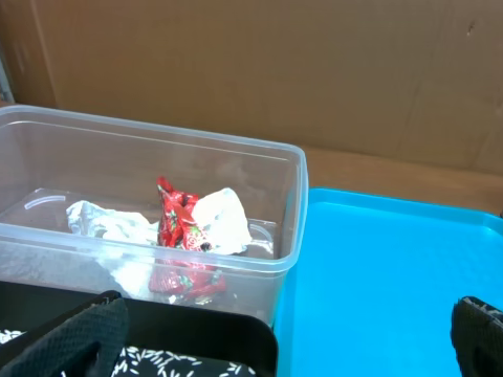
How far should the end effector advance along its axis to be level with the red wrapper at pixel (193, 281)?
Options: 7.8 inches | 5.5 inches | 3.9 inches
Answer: 3.9 inches
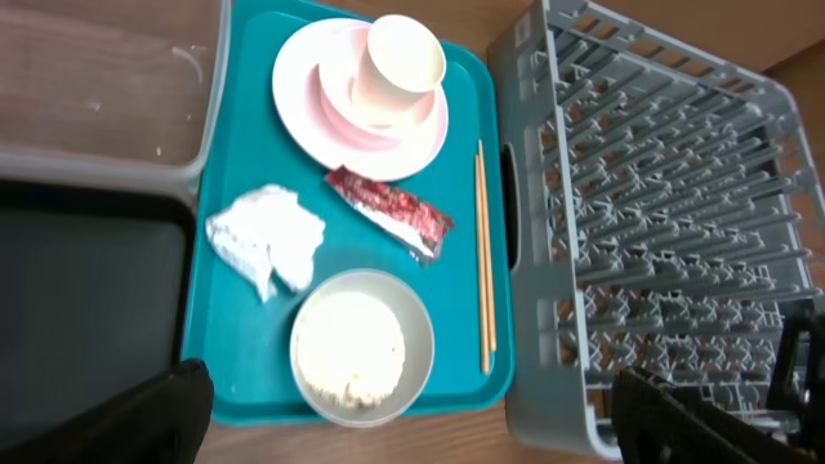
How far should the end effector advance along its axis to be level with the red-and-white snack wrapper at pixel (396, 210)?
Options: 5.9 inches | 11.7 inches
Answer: 11.7 inches
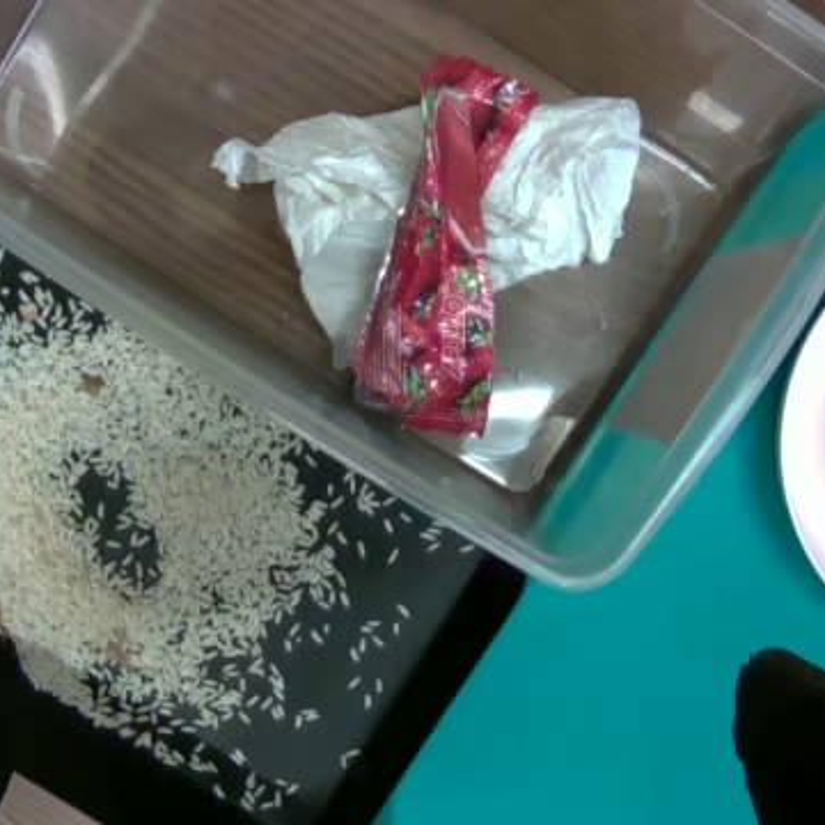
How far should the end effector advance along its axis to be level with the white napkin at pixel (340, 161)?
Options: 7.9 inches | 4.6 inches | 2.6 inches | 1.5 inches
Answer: 7.9 inches
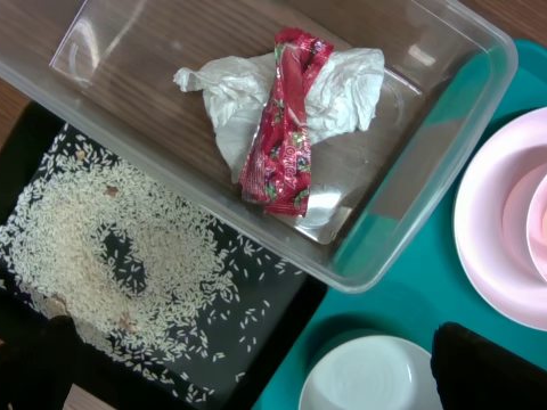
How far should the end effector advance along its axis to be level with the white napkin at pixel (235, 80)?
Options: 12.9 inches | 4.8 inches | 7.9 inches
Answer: 7.9 inches
